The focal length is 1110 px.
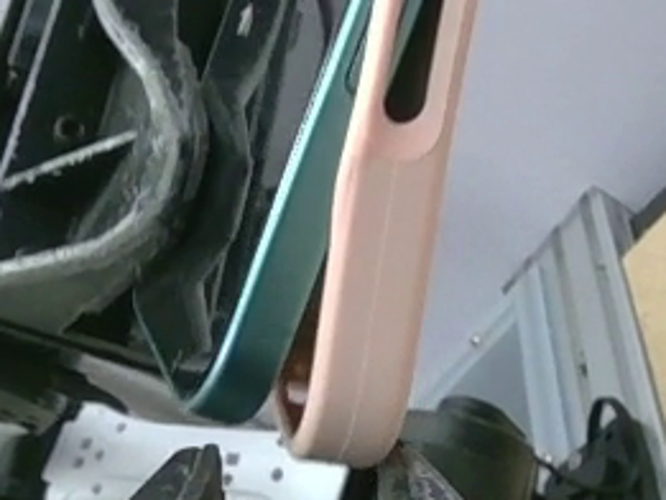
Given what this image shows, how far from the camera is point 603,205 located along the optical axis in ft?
2.350

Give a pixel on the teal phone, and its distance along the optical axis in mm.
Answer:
[299, 279], 134 mm

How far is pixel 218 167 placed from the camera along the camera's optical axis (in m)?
0.169

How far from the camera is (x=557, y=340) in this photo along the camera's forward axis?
680mm

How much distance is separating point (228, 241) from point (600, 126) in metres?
0.567

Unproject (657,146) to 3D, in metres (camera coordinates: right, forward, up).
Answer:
(0.202, 0.705, 0.064)

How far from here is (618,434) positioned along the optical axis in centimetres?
56.0

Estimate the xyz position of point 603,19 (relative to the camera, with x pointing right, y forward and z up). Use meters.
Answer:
(0.157, 0.660, 0.133)

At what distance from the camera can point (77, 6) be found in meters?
0.236

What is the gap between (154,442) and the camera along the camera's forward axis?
542 millimetres

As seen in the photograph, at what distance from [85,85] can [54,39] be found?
11 mm

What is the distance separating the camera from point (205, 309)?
18.2cm

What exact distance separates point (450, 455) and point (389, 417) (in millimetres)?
327

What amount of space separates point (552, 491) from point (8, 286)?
43.4 cm

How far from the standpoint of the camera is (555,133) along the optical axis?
709mm
